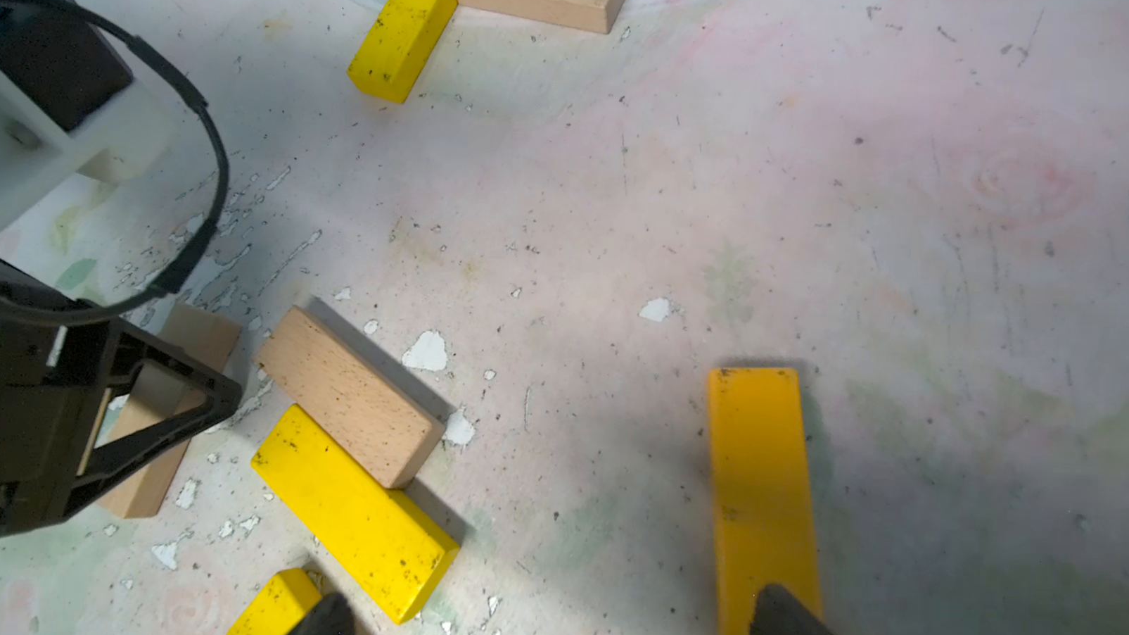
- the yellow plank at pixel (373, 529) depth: 180mm
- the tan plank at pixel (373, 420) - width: 31mm
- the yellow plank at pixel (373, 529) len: 92mm
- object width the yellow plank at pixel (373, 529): 30mm
